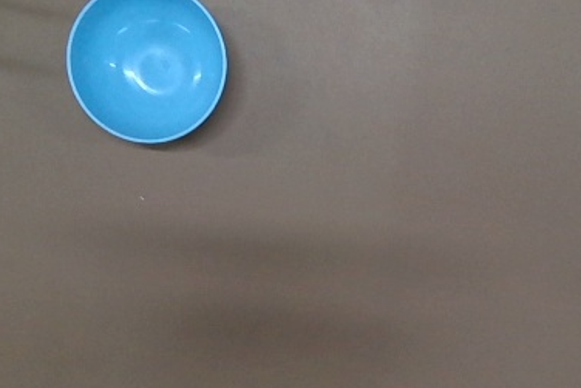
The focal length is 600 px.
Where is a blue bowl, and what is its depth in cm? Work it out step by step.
Pixel: (147, 65)
Opposite edges: (67, 61), (226, 61)
Size in pixels = 226 − 67 = 159 px
True size ≈ 13.4 cm
Distance from the camera = focal length × true size / size in pixels = 600 × 13.4 / 159 = 50.6 cm
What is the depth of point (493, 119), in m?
0.560
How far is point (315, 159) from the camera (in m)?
0.565
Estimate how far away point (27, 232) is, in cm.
57.3
